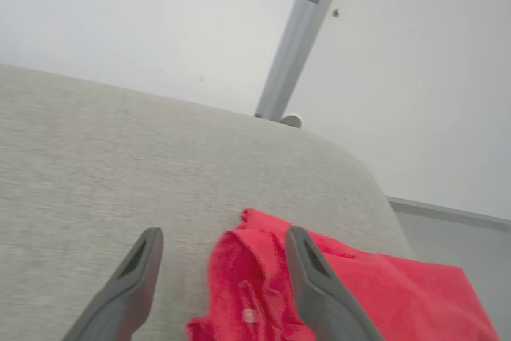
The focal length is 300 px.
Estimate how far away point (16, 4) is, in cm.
38.8
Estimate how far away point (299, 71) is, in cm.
49.3
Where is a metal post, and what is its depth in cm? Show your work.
Pixel: (297, 43)
Edges: (283, 32), (313, 45)
Size in pixels = sqrt((313 - 283)^2 + (45 - 32)^2) = 33 px
True size: about 5.1 cm
Depth = focal length * true size / size in pixels = 300 * 5.1 / 33 = 46.4 cm
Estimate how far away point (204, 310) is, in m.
0.187
